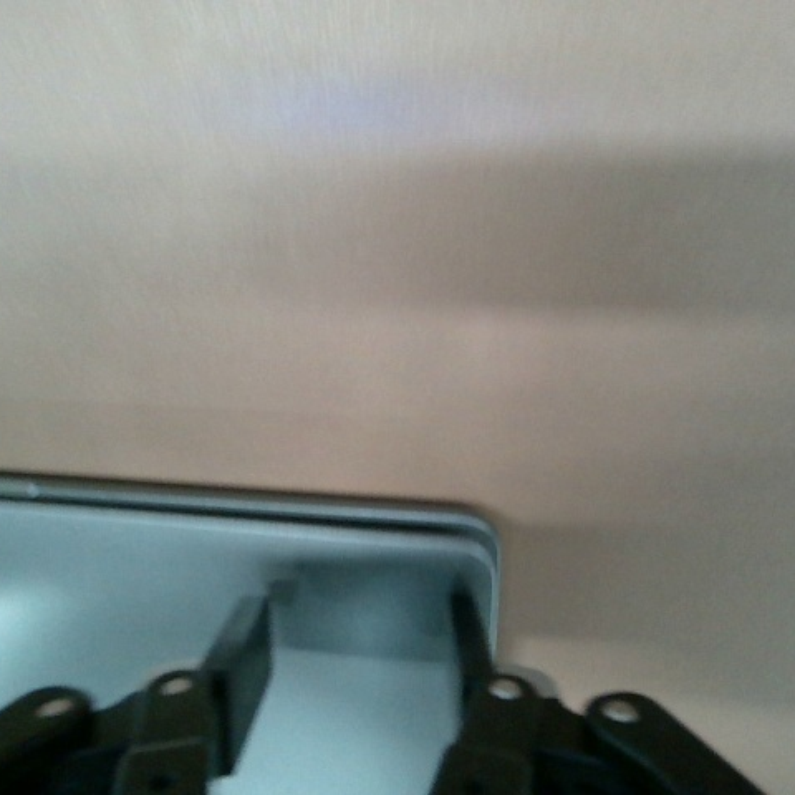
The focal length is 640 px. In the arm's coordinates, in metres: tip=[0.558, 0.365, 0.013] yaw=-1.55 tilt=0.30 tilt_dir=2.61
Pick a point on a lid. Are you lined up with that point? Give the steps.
Lid: at (68, 582)
Where the gripper would land: (368, 608)
Offset right in the picture ≈ -0.090 m
Offset up in the picture ≈ -0.002 m
Picture right, in the arm's axes = (cos(yaw), sin(yaw)) = (cos(-1.55), sin(-1.55)) = (0.021, -1.000)
Picture up, in the arm's axes = (-sin(yaw), cos(yaw)) = (1.000, 0.021)
Move = offset right · picture right + offset up · picture up = -0.090 · (0.021, -1.000) + (-0.002) · (1.000, 0.021) = (-0.004, 0.090) m
New position = tip + move = (0.558, 0.365) + (-0.004, 0.090) = (0.554, 0.455) m
Distance to move = √((-0.004)² + 0.090²) = 0.090 m
Lined up (within 0.02 m)? 0.090 ≥ 0.02, so no
